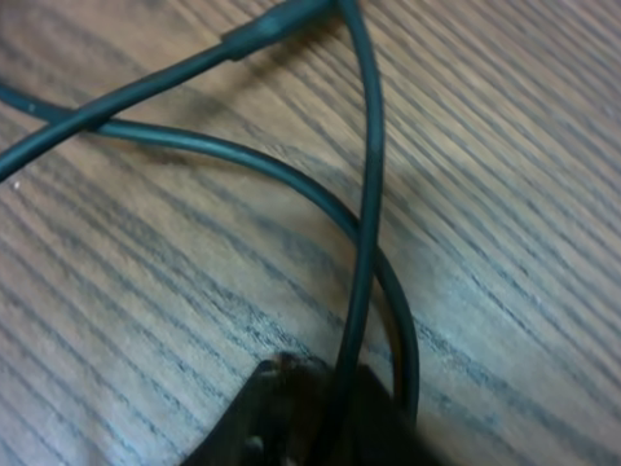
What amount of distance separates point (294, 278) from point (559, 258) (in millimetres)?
65

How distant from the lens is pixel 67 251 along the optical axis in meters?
0.112

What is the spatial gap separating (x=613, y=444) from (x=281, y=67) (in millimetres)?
123

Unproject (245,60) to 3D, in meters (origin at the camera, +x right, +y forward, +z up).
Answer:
(-0.018, 0.116, 0.048)

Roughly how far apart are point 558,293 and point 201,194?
0.093 m

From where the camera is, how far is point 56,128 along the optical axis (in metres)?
0.102

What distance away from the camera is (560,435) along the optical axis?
9.5 cm

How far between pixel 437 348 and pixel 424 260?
2.1 centimetres

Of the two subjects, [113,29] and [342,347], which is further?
[113,29]

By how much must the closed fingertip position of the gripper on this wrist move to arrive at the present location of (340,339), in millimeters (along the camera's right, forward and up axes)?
(5, 7, 8)

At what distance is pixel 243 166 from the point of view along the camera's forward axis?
0.365 ft

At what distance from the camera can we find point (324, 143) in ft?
0.361

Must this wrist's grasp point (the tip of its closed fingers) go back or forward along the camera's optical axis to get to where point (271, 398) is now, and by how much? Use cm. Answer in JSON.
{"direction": "back", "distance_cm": 1.9}

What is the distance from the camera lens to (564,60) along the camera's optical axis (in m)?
0.108

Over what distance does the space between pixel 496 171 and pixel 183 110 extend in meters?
0.084

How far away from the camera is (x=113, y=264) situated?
4.34 inches

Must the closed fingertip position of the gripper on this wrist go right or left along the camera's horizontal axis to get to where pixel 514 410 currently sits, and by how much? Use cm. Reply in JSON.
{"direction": "right", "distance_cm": 4.5}

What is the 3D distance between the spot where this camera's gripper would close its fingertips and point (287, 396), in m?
0.011

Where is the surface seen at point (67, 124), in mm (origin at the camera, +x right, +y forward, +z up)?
(-59, 103, 26)

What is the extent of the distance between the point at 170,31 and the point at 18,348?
0.094 m

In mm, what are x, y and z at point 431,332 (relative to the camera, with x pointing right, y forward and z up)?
(29, 101, -24)

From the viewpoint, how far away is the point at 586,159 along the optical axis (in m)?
0.103

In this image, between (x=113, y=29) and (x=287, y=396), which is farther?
(x=113, y=29)

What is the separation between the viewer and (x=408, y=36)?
112mm
